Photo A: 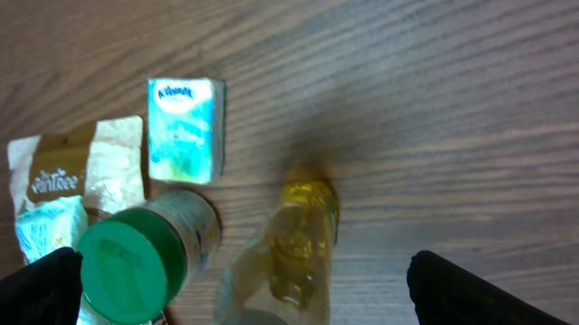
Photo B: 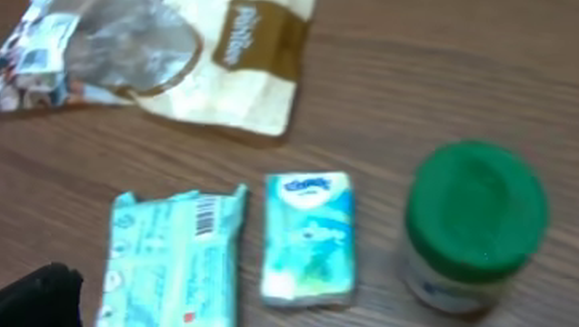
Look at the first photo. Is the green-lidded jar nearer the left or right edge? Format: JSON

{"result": "left"}

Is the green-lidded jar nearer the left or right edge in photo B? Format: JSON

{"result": "right"}

